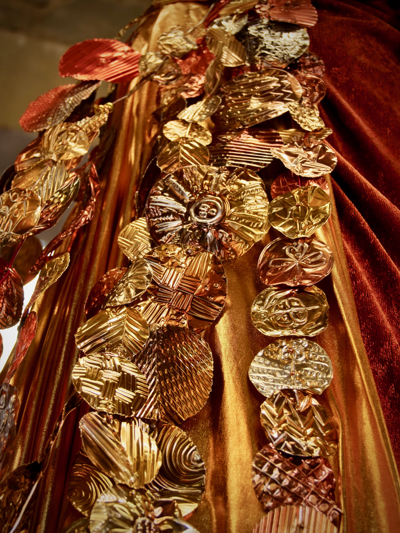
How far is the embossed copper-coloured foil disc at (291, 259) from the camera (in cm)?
112.5
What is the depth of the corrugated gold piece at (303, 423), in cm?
100.0
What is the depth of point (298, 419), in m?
0.996
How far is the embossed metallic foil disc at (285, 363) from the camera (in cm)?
103.9
